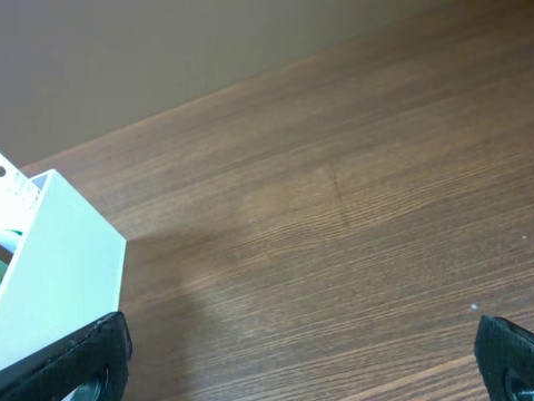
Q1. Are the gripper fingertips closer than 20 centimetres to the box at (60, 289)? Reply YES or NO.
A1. NO

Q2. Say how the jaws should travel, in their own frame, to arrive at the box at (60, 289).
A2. 18.3 centimetres left, then 9.5 centimetres down, then 13.5 centimetres forward

